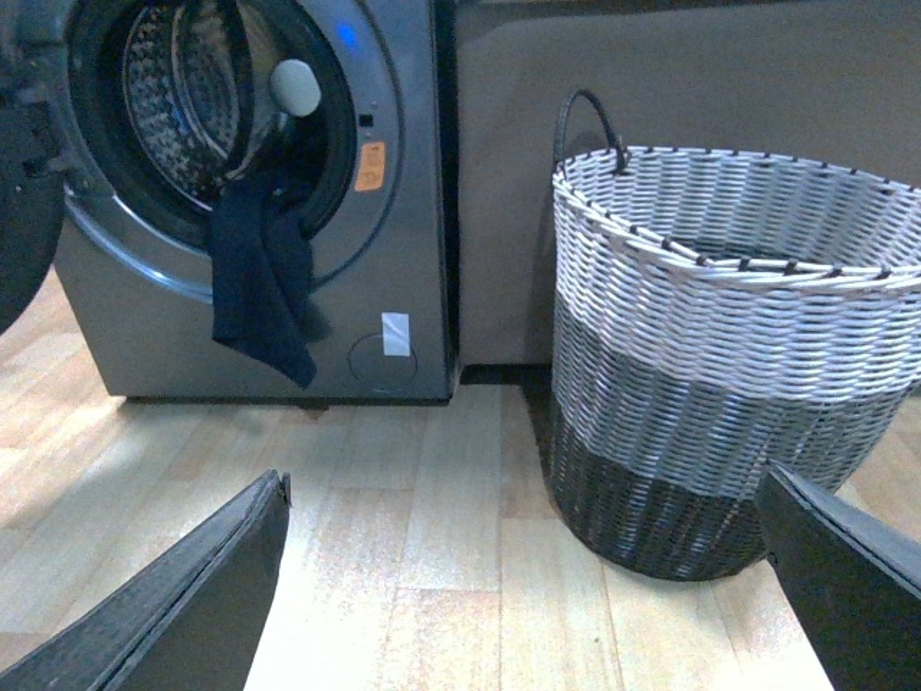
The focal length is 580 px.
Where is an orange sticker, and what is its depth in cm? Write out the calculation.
Location: (371, 166)
Edge pixels: (370, 143), (370, 190)
Span in the image = 190 - 143 = 47 px
Actual span ~ 6.3 cm
Distance from the camera = focal length * actual span / span in the image = 580 * 6.3 / 47 = 77.7 cm
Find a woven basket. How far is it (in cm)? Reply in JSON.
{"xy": [737, 331], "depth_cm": 50.0}
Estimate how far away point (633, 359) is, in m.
0.57
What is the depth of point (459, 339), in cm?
98.9
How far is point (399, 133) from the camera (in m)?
0.75
